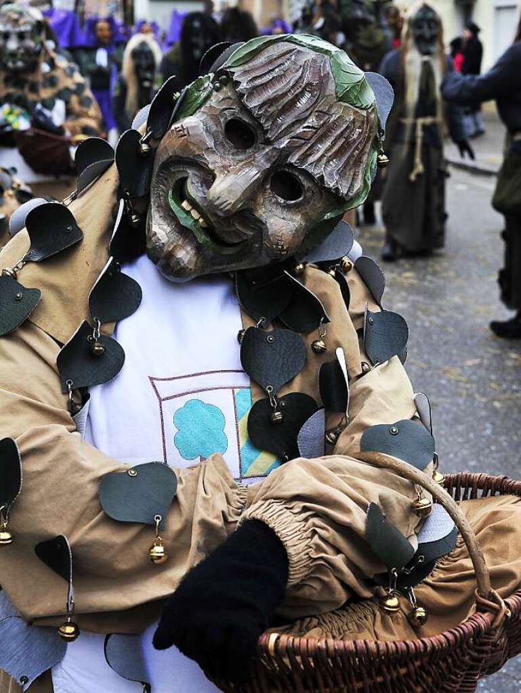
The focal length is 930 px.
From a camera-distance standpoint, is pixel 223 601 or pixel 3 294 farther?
pixel 3 294

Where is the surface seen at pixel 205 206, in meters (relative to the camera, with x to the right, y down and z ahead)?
(-0.10, -0.26, 1.72)

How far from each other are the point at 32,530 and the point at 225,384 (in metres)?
0.47

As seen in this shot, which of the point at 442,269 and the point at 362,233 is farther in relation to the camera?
the point at 362,233

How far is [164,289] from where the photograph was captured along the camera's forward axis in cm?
183

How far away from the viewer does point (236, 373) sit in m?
1.82

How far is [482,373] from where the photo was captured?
211 inches

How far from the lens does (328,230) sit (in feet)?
6.10

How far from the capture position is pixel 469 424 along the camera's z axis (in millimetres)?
4645

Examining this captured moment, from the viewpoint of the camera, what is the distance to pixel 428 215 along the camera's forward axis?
789 cm

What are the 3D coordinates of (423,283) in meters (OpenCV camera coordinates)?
(1.25, -0.49, 7.20)

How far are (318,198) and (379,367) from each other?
0.38 meters

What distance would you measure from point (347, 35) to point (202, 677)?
332 inches

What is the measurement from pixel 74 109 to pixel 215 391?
3.99 m

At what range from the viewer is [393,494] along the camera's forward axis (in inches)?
63.5

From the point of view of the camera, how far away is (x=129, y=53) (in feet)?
30.1

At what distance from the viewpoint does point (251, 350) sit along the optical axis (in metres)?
1.81

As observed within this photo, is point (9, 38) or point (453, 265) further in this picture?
point (453, 265)

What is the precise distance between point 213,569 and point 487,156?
13149mm

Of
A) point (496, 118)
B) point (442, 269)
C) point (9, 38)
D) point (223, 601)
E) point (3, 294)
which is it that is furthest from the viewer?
point (496, 118)

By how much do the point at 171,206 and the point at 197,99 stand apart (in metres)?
0.21

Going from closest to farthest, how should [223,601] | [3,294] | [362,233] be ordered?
[223,601], [3,294], [362,233]

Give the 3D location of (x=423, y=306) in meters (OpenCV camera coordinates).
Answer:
(1.14, -0.28, 6.56)
